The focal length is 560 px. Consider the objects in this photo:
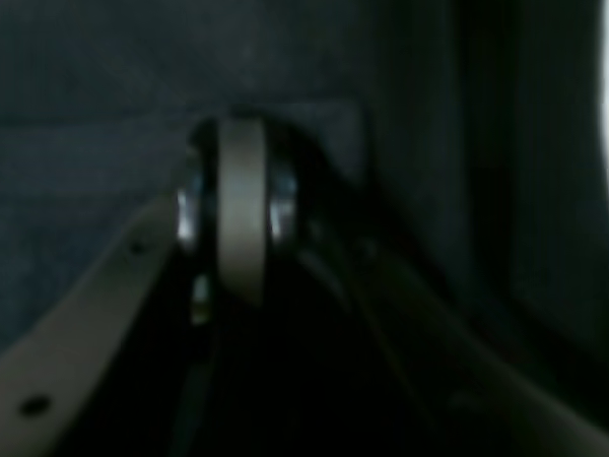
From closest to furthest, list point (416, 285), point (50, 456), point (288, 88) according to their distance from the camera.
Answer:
point (50, 456), point (416, 285), point (288, 88)

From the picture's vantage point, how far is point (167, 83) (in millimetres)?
128

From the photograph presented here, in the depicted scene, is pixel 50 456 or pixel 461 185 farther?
pixel 461 185

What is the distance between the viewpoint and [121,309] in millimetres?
72

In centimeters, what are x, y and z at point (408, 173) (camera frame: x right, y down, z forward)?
(1.9, -1.0, 10.6)

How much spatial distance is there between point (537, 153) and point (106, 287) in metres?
0.07

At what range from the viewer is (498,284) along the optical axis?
0.10m

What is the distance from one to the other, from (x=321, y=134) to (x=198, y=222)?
0.108 ft

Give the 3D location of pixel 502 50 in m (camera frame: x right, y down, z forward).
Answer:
(0.034, -0.031, 0.098)

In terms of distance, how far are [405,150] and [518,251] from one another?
2.6cm

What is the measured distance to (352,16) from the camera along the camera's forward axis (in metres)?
0.11

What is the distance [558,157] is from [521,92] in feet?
0.04

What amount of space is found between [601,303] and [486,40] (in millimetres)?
48

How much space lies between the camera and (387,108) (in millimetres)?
106

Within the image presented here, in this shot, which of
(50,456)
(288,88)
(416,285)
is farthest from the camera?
(288,88)

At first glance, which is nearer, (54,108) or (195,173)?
(195,173)

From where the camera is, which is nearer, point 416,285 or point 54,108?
point 416,285

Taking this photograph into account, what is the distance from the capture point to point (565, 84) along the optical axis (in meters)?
0.10

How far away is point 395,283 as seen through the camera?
7.9 cm

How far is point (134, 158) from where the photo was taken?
5.28 inches

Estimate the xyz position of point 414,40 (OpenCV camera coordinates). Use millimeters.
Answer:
(19, -34, 102)

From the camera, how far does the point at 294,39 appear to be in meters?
0.11

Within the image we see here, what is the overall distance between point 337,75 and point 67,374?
2.95 inches
